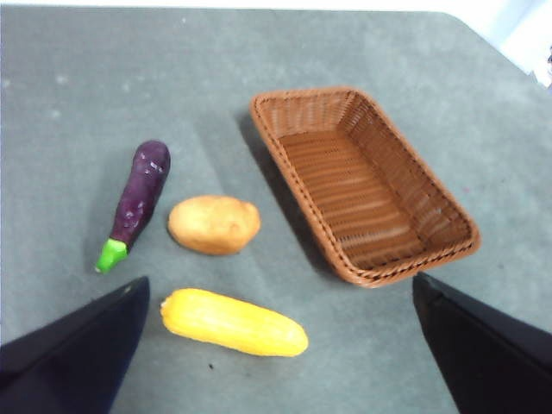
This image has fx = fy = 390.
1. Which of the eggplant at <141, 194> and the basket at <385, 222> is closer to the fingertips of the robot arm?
The eggplant
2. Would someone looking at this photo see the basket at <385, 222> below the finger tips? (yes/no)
No
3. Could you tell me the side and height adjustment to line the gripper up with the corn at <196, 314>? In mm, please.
Left 74 mm, then down 132 mm
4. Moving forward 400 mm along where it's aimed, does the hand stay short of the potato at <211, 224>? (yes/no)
No
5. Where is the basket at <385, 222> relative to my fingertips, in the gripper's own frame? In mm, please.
Right 135 mm, then down 125 mm, then forward 358 mm
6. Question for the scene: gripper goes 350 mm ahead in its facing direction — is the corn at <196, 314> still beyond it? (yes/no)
No
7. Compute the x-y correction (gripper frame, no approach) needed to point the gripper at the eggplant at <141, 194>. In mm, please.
Left 147 mm, then down 58 mm
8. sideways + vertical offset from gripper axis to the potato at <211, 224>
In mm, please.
Left 69 mm, then down 78 mm
